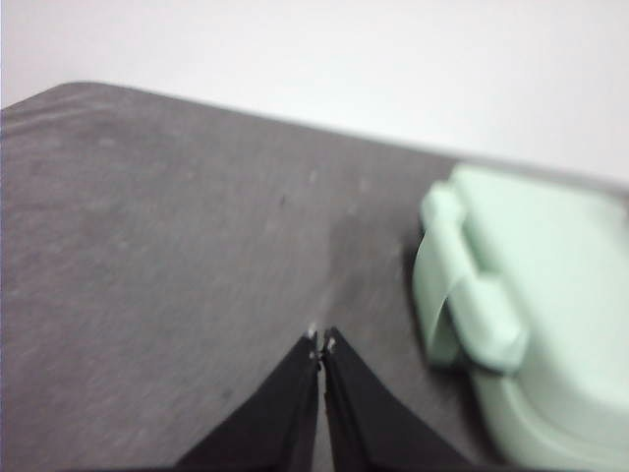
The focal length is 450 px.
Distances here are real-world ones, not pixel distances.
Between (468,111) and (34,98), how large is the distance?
0.61 meters

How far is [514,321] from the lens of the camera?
0.774 ft

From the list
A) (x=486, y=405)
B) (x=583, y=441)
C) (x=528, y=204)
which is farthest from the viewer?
(x=528, y=204)

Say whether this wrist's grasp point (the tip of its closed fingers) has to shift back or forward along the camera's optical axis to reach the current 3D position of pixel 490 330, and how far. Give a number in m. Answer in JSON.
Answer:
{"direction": "forward", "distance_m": 0.109}

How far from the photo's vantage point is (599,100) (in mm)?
682

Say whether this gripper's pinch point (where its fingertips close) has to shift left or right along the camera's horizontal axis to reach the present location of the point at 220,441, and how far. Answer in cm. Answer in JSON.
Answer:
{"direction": "left", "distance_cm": 1.7}

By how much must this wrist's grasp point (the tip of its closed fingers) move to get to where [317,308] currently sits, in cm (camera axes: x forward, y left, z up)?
(21.5, 0.4, -2.5)

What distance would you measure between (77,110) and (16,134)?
0.355ft

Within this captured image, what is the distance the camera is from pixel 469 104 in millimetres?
691

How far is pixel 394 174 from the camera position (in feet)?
1.99

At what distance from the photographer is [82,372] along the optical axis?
0.822 feet

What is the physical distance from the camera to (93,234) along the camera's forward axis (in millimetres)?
359

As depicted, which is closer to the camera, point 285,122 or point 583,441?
point 583,441

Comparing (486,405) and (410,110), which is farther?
(410,110)

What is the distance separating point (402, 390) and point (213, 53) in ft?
1.86

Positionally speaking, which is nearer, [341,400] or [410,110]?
[341,400]

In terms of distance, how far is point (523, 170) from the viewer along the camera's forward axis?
73.7 centimetres

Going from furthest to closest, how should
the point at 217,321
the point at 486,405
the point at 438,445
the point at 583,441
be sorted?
1. the point at 217,321
2. the point at 486,405
3. the point at 583,441
4. the point at 438,445

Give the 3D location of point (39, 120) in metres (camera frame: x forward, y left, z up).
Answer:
(0.531, 0.334, 0.137)

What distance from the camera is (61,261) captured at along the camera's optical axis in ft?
1.07

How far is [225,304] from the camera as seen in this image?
1.052 feet

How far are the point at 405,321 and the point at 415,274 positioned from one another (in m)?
0.04

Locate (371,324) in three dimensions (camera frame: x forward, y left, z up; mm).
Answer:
(335, -37, -66)

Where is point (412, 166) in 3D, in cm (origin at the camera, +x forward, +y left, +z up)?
(64.9, -13.1, 10.2)

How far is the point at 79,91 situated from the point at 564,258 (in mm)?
651

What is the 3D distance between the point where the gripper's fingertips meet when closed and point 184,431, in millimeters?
150

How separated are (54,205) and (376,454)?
0.40 metres
